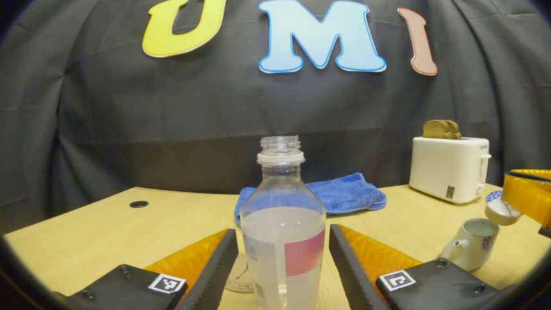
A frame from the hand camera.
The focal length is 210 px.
<question>What's the depth to the spot at (x=115, y=134)?</question>
<answer>The distance from the camera to the spot at (x=115, y=134) is 542 mm.</answer>
<question>Give me the direct distance from the spot at (x=275, y=160) to the spot at (x=115, y=134).</question>
<answer>From the spot at (x=275, y=160) to the spot at (x=115, y=134) it is 694 mm.</answer>
<question>What depth does the camera see the spot at (x=275, y=160) at?</question>
<answer>The camera is separated from the spot at (x=275, y=160) by 131 mm.</answer>
<question>What's the z-distance of the spot at (x=166, y=266) from the camera?</question>
<answer>Along the camera's viewing axis, the spot at (x=166, y=266) is 88 mm out.</answer>
<question>Is the spot at (x=317, y=52) or the spot at (x=266, y=142) the nearer one?</question>
<answer>Of the two, the spot at (x=317, y=52) and the spot at (x=266, y=142), the one nearest the camera is the spot at (x=266, y=142).</answer>
<question>How far does the spot at (x=118, y=57) lie from the point of view of this shot?</question>
<answer>The spot at (x=118, y=57) has a depth from the camera of 497 mm.</answer>
